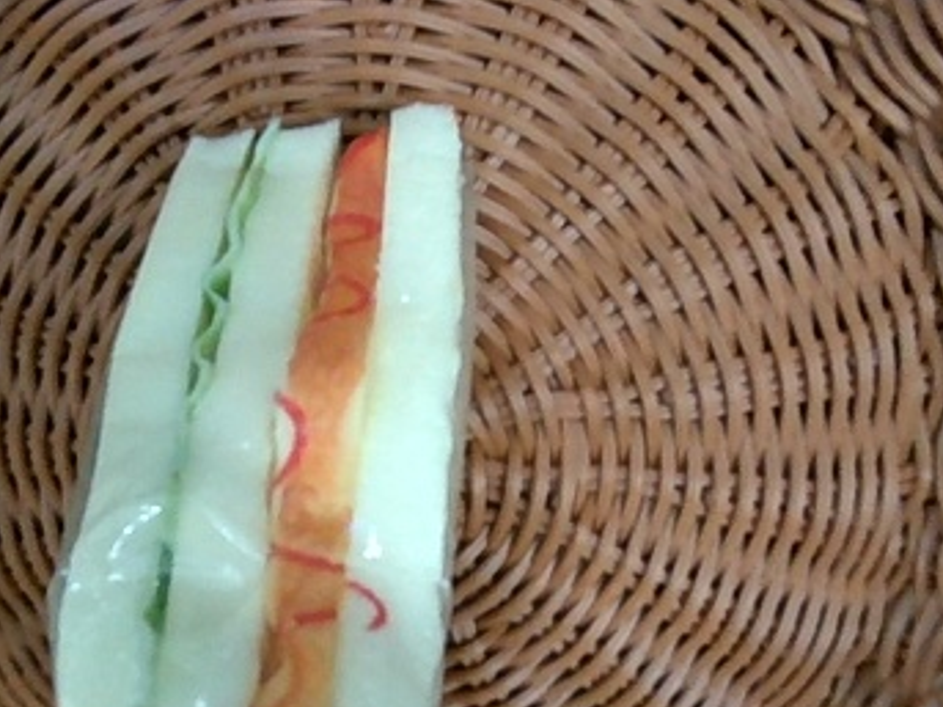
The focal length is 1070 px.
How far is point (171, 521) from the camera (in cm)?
13.6
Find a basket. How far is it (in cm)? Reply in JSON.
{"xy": [850, 78], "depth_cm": 18.6}
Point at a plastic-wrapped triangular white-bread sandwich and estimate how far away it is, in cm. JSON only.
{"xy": [251, 598], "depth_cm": 13.3}
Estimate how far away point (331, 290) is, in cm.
15.3
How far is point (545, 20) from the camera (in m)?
0.190
